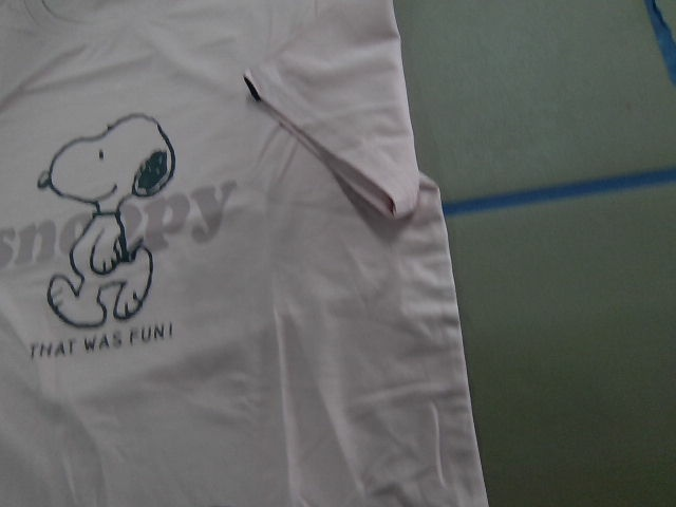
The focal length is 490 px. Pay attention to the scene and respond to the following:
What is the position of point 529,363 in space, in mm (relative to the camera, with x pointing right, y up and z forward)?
(109, -64, 279)

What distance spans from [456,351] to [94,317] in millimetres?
252

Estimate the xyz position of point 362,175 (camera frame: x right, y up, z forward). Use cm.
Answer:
(1.6, 5.3, 33.7)

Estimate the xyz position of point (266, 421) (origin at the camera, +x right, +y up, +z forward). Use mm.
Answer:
(-45, -105, 301)

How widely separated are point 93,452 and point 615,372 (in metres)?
0.324

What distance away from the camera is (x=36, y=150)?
1.342 feet

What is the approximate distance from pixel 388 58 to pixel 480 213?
13.7 centimetres

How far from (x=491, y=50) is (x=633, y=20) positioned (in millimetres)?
94

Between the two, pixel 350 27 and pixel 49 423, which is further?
pixel 350 27

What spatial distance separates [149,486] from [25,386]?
0.399ft

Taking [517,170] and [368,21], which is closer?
[517,170]

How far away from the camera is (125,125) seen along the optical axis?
396 mm

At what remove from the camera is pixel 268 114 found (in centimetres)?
37.0

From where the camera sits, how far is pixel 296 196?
343 mm

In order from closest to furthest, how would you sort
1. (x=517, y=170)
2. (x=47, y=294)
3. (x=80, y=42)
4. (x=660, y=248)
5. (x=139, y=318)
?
(x=660, y=248), (x=517, y=170), (x=139, y=318), (x=47, y=294), (x=80, y=42)

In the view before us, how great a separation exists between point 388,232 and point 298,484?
163 millimetres

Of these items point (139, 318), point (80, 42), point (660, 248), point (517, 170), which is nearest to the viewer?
point (660, 248)

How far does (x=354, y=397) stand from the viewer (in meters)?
0.294

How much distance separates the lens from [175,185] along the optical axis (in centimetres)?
36.8

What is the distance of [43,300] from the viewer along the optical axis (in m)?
0.362

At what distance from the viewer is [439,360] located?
11.41 inches

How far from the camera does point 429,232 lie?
0.314 metres
